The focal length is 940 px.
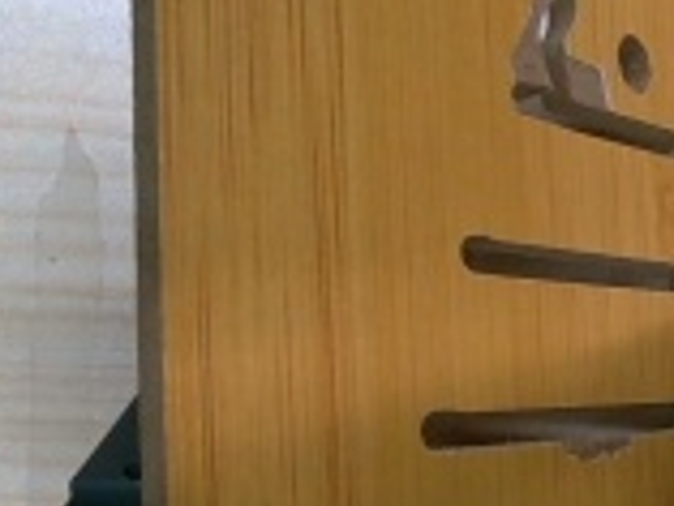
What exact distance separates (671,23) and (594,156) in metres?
0.024

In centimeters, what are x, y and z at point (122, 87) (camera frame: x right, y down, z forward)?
(-3.3, -2.5, 15.3)

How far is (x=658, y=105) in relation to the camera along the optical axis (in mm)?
102

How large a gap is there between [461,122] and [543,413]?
0.092 feet

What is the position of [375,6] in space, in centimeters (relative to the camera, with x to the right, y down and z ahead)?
(0.4, -2.1, 8.2)

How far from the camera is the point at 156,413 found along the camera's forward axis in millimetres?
67

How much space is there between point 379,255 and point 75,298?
0.266ft

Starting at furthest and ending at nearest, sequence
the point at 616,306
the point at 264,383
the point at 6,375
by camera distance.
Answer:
the point at 6,375 > the point at 616,306 > the point at 264,383

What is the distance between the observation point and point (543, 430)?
0.279ft

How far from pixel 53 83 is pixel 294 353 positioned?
96 millimetres

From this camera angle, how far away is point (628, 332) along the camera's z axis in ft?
0.305

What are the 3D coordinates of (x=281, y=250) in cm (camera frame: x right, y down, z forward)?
(-0.4, 0.0, 7.4)

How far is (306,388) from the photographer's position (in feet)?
0.238

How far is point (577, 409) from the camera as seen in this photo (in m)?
0.088

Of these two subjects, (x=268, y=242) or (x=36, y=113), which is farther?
(x=36, y=113)

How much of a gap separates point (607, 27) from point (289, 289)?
0.049 meters

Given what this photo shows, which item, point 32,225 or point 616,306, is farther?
point 32,225

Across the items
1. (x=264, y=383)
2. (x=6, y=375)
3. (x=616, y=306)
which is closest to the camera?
(x=264, y=383)

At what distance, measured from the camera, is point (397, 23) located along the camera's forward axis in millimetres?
84

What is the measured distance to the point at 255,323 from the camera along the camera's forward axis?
0.071 metres

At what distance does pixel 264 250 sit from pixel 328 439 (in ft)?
0.051

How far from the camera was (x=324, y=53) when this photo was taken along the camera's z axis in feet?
0.258

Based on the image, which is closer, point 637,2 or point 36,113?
point 637,2
